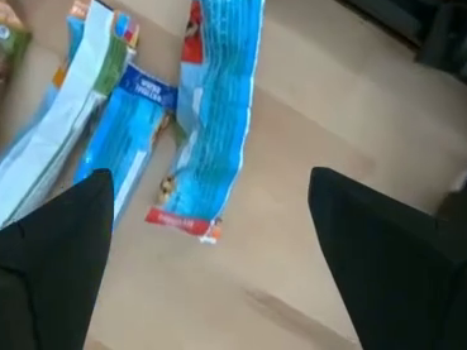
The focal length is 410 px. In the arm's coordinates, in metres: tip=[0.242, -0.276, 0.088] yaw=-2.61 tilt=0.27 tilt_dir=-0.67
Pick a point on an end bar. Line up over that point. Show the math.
End bar: at (217, 99)
Where the gripper would land: (223, 144)
Error right in the image ≈ -0.004 m
Error up in the image ≈ 0.020 m
Image right, in the arm's axes = (cos(yaw), sin(yaw)) = (cos(-2.61), sin(-2.61)) = (-0.862, -0.507)
Image up, in the arm's axes = (-sin(yaw), cos(yaw)) = (0.507, -0.862)
Move = error right * image right + error up * image up = -0.004 * (-0.862, -0.507) + 0.020 * (0.507, -0.862) = (0.014, -0.015) m
New position = tip + move = (0.242, -0.276) + (0.014, -0.015) = (0.256, -0.291) m
Distance to move = sqrt(0.014^2 + (-0.015)^2) = 0.021 m
Lined up to begin with (within 0.02 m)? 0.021 >= 0.02, so no
